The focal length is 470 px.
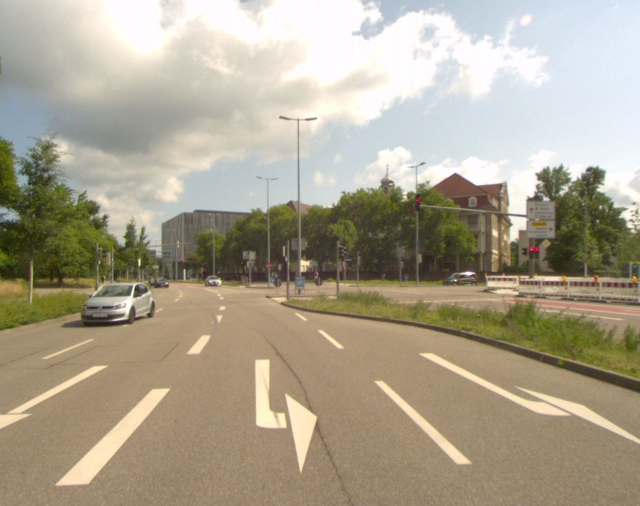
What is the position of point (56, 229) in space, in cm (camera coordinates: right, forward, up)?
(-983, 1665, 86)

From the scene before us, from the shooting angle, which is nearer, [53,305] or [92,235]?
[53,305]

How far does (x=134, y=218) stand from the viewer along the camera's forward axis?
116 ft

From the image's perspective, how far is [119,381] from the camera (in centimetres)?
737

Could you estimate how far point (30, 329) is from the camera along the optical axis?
14407 millimetres

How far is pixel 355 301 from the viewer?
72.7 ft

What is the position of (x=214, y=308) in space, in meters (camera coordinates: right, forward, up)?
(-5.37, 22.80, -2.79)

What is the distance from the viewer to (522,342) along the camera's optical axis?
1022 cm

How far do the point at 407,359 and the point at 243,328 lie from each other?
6776 mm

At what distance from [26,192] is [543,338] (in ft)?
55.1

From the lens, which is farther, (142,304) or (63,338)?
(142,304)

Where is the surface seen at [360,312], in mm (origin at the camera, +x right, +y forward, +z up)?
(1354, 16899, -2184)

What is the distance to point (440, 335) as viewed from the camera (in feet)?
39.2

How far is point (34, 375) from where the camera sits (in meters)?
7.98

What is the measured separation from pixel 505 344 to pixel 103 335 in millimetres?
10882

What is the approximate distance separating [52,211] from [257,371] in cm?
1289

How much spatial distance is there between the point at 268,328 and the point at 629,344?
914 cm

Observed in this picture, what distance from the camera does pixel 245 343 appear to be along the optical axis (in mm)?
11338

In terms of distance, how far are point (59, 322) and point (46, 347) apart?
6226 millimetres

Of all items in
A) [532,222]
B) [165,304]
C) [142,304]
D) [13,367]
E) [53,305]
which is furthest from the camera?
[532,222]

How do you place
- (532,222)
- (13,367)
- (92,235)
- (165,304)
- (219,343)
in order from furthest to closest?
(92,235) > (532,222) > (165,304) > (219,343) > (13,367)

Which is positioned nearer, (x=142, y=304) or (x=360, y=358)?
(x=360, y=358)

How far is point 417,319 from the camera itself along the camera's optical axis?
14850mm
